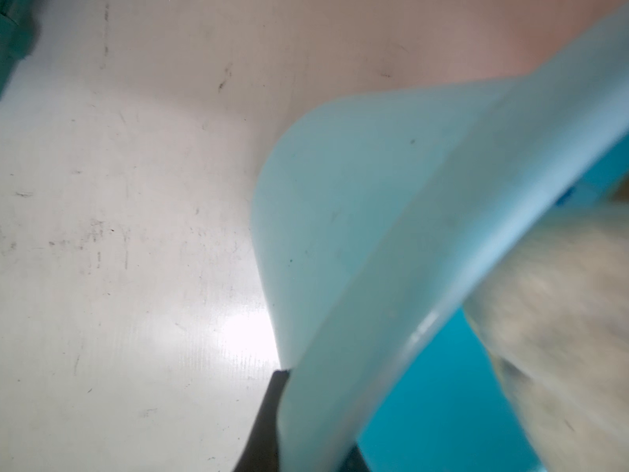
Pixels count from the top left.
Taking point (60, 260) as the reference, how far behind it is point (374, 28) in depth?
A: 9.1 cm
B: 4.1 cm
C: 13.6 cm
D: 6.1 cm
B: 4.1 cm
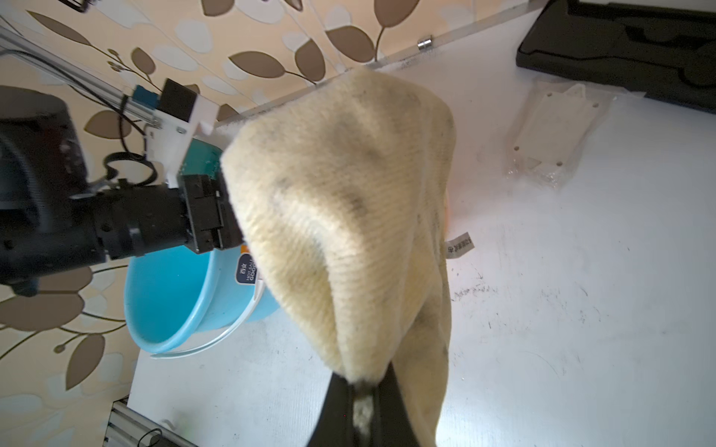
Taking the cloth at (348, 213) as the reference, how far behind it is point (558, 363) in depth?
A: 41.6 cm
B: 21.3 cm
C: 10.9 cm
B: 21.3 cm
